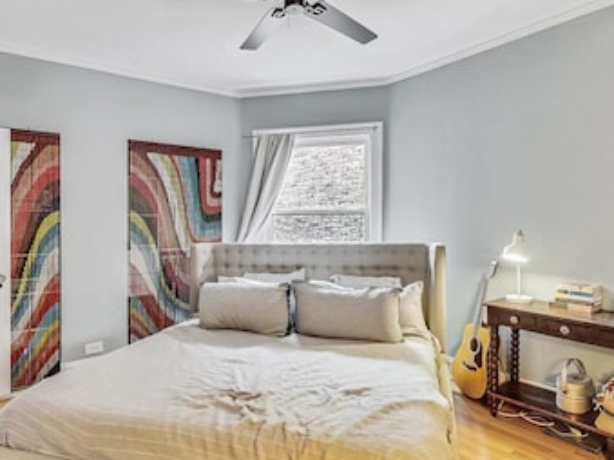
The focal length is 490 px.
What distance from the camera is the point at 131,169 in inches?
167

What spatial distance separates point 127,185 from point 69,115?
703 millimetres

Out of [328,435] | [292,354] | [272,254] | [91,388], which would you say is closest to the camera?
[328,435]

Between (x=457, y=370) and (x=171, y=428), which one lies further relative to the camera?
(x=457, y=370)

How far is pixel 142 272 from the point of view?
4320 millimetres

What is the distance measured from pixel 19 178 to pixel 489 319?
11.7 ft

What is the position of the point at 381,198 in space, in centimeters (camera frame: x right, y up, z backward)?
(67, 28, -450)

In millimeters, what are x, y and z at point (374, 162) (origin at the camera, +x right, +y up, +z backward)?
(606, 609, -4528)

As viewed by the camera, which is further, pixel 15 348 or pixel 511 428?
pixel 15 348

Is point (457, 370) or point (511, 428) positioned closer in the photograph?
point (511, 428)

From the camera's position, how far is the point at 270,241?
15.5 ft

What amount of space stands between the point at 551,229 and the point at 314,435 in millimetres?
2405

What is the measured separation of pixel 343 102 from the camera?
183 inches

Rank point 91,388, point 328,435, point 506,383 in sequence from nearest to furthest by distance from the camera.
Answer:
point 328,435 < point 91,388 < point 506,383

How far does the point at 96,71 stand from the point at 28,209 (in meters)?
1.27

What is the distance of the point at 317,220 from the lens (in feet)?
15.4

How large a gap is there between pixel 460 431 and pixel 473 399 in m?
0.59

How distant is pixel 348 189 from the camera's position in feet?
15.2

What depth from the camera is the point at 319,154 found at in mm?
4745

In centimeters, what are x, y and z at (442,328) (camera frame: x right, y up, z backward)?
(104, -77, -373)

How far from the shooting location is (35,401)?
2.10 metres

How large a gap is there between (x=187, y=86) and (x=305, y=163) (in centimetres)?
131

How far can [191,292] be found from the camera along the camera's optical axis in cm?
451
